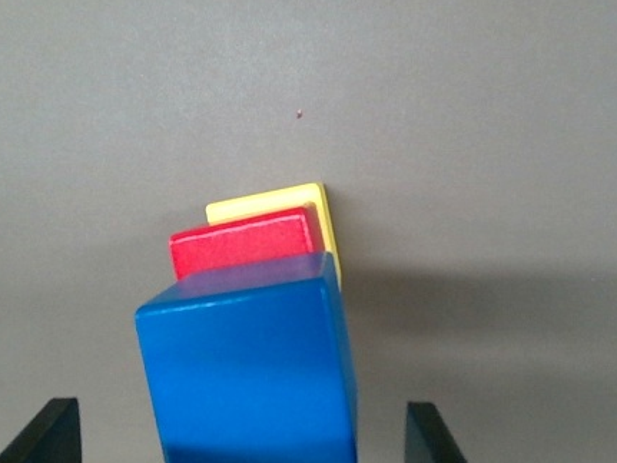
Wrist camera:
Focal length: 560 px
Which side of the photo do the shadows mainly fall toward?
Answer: The right side
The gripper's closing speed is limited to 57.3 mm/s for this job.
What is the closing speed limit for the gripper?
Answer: 57.3 mm/s
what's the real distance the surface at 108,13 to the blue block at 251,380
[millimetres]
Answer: approx. 222 millimeters
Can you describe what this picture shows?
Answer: Blue, red and yellow blocks sit close together on a plain grey surface, with two dark gripper tips at the bottom of the view.
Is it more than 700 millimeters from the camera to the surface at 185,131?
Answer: no
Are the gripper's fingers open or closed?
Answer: The gripper's fingers are open, with a wide gap between them.
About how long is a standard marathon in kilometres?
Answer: About 42.2 km
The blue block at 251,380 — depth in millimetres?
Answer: approx. 137 millimeters
